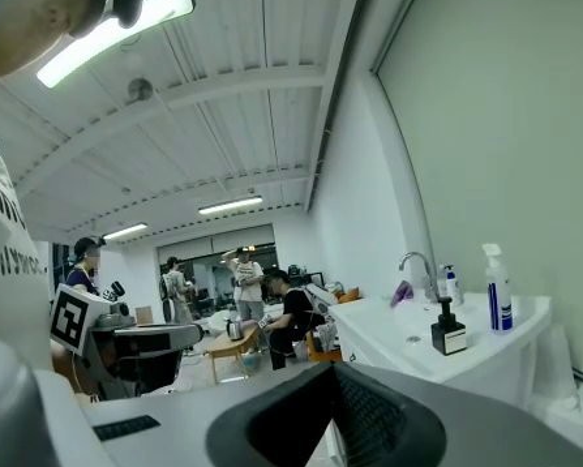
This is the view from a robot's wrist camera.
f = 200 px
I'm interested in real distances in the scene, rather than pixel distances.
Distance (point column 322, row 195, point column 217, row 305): 3.4 metres
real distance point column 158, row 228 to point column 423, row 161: 5.6 metres
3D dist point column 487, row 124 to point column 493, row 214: 0.4 metres
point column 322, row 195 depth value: 3.4 metres
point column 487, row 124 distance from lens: 0.5 metres
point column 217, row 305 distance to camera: 4.4 metres
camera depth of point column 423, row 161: 1.0 metres
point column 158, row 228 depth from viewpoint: 4.8 metres
